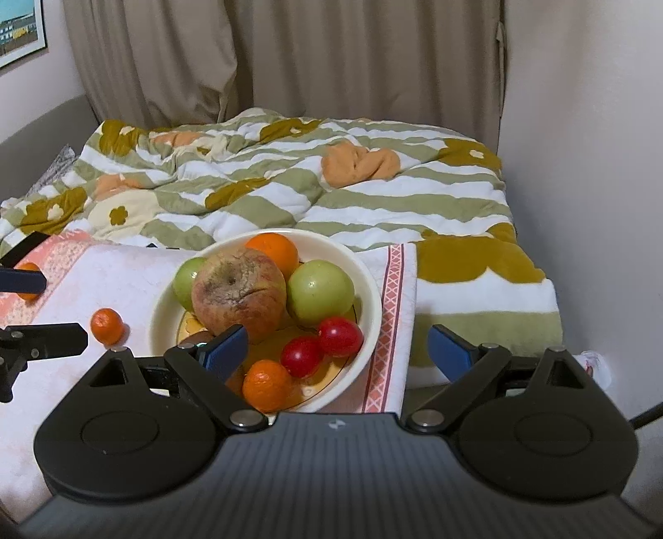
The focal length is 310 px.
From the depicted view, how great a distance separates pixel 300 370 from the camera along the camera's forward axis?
207mm

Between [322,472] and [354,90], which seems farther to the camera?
[354,90]

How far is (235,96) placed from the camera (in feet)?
4.035

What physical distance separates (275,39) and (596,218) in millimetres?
1300

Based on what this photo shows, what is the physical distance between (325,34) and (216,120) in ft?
2.189

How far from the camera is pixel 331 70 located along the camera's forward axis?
1163 mm

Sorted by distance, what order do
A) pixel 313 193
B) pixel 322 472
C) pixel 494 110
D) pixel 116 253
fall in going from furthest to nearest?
pixel 494 110, pixel 313 193, pixel 116 253, pixel 322 472

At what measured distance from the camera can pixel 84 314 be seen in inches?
10.97

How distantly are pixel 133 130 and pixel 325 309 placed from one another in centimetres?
125.1

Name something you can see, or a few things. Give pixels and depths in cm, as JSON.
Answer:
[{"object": "large wrinkled apple", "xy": [238, 292], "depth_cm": 19.6}, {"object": "cream bowl", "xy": [373, 307], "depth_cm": 23.4}]

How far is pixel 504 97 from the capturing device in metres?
0.953

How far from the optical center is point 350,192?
0.772 meters

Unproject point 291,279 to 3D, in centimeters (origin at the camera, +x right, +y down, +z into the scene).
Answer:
(-3.5, 2.0, 24.3)

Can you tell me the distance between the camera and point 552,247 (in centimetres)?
68.0

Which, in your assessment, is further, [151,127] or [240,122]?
[151,127]

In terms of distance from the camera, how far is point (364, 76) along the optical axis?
45.24 inches

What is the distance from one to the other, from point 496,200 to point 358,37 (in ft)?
2.868

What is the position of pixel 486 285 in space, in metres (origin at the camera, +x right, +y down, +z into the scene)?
(0.207, 0.041, 0.389)
